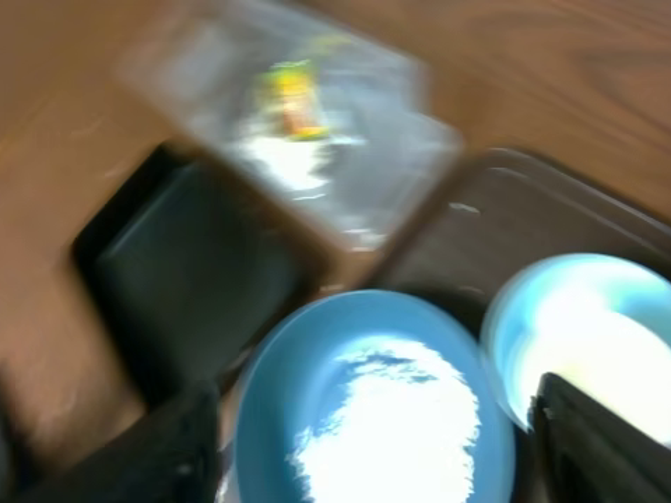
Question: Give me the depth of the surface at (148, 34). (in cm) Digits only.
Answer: 71.4

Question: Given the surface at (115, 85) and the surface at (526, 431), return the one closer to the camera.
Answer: surface at (526, 431)

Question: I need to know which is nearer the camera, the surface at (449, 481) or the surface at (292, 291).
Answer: surface at (449, 481)

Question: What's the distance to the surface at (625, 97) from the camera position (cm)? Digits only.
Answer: 35.4

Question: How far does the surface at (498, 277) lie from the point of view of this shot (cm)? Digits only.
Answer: 34.7

